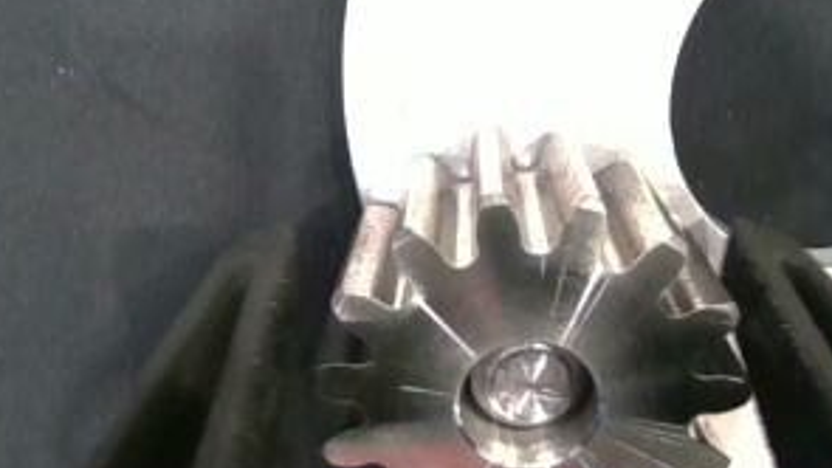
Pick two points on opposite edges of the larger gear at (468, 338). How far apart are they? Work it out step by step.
Physical size: about 4.3 cm
Endpoints: (334, 297), (703, 411)
Size in pixels = sqrt((703 - 334)^2 + (411 - 297)^2) = 386 px
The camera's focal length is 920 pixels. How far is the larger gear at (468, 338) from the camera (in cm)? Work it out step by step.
Depth = focal length * physical size / size in pixels = 920 * 4.3 / 386 = 10.2 cm
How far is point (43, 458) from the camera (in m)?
0.158
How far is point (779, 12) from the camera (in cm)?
12.2
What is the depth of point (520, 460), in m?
0.106
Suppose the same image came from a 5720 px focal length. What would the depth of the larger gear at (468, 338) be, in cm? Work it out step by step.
Depth = focal length * physical size / size in pixels = 5720 * 4.3 / 386 = 63.7 cm
